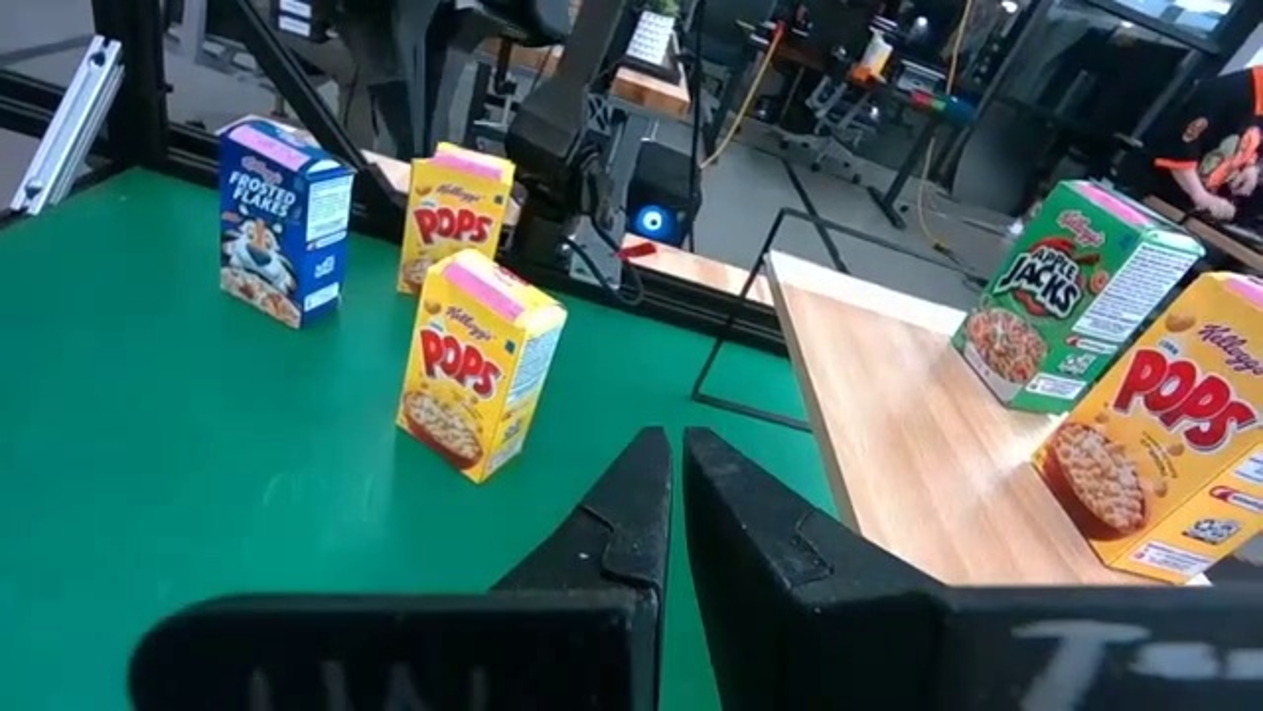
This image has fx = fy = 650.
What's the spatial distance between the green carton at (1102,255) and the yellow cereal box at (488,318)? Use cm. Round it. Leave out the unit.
33
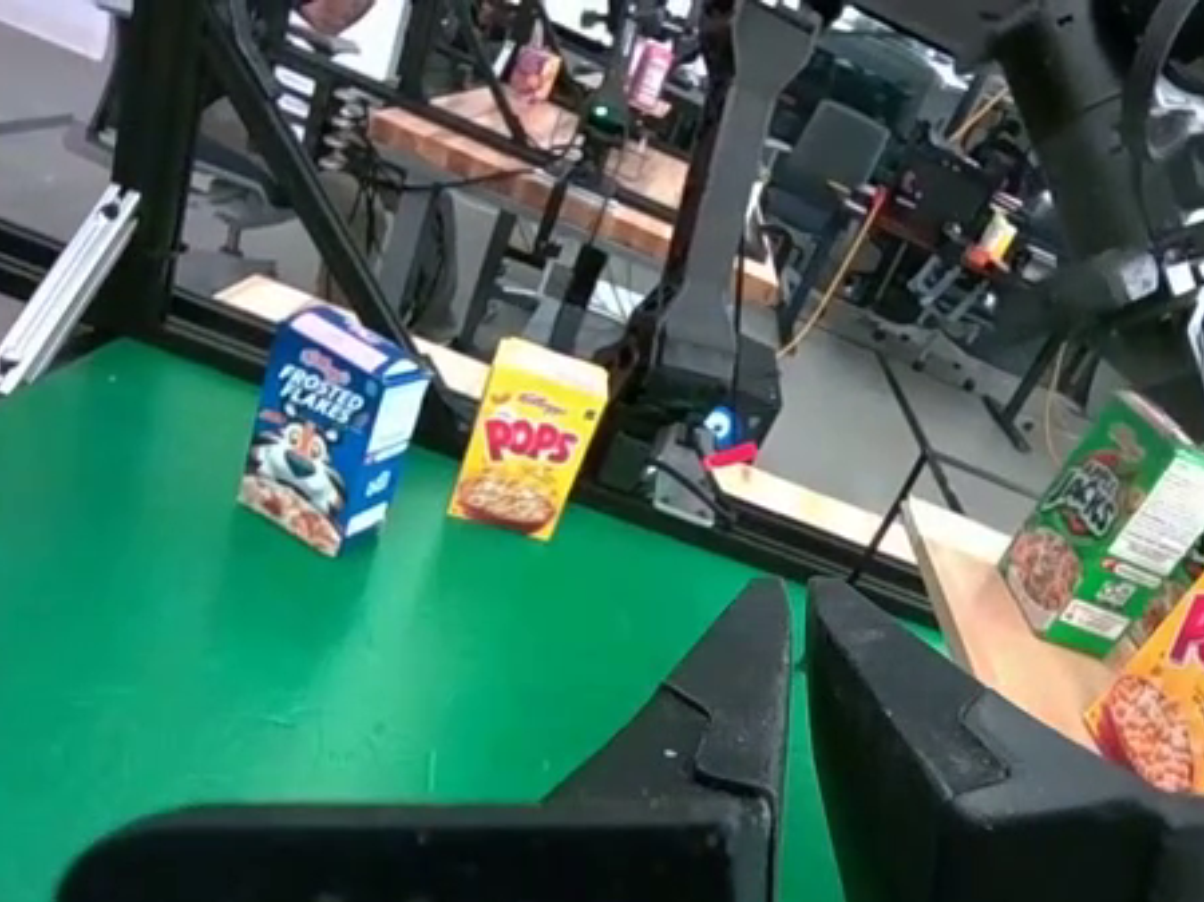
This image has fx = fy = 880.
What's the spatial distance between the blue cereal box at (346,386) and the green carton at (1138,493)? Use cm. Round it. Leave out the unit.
40
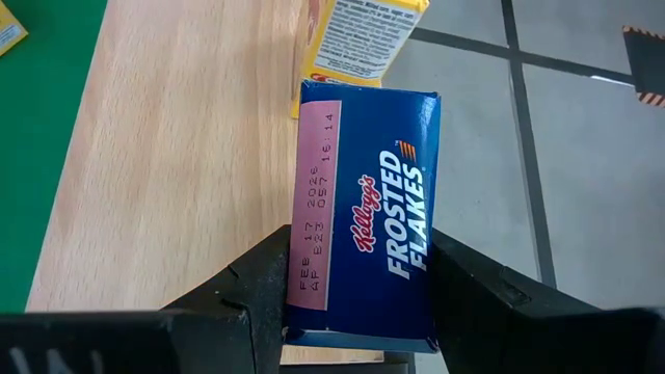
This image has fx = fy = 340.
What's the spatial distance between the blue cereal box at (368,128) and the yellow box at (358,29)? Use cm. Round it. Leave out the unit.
7
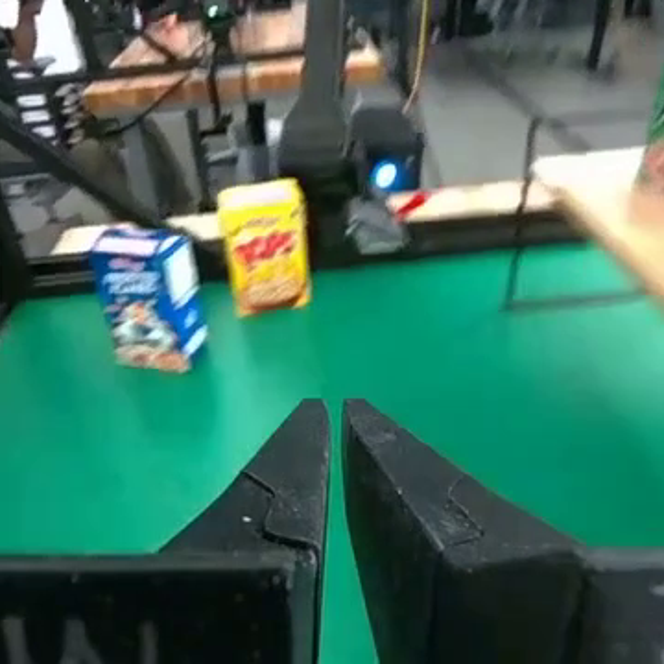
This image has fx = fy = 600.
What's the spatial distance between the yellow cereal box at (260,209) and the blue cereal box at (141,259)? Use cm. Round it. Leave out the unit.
13
